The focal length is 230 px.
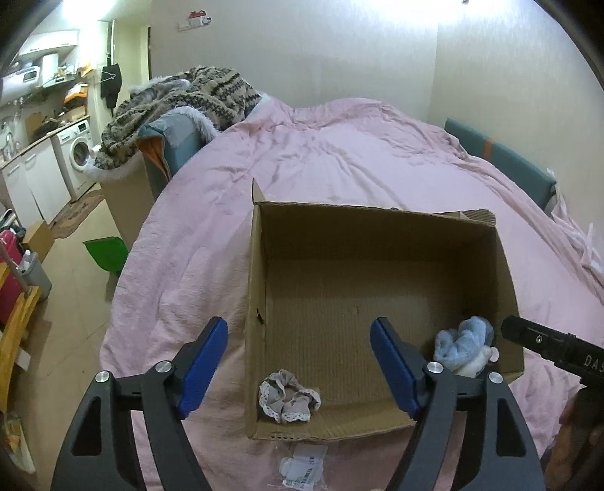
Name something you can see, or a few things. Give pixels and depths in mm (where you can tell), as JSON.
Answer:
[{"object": "open cardboard box", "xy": [261, 302]}, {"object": "pink duvet", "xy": [340, 162], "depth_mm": 746}, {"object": "grey lace scrunchie", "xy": [289, 400]}, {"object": "small plastic packet", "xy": [302, 467]}]

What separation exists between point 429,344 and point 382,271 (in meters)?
0.115

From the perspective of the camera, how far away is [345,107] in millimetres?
1208

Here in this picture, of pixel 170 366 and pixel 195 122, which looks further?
pixel 195 122

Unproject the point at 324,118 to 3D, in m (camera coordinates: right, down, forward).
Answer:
(0.147, -0.820, 1.202)

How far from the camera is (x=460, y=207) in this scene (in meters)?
0.557

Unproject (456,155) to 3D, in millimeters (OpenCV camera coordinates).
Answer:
(867, -559, 973)

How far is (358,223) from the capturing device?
0.217 m

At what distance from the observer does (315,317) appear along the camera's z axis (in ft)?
0.841

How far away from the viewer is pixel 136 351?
0.230m

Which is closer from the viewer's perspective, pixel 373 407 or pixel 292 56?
pixel 373 407

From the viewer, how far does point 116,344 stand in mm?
224

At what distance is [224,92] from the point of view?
25.39 inches

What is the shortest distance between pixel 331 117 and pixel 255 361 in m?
1.397

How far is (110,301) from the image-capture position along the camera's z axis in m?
0.806

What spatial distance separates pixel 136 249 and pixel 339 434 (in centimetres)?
36.9

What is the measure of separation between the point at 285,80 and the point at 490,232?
1591 millimetres

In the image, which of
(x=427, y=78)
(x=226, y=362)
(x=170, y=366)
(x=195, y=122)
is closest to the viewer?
(x=170, y=366)
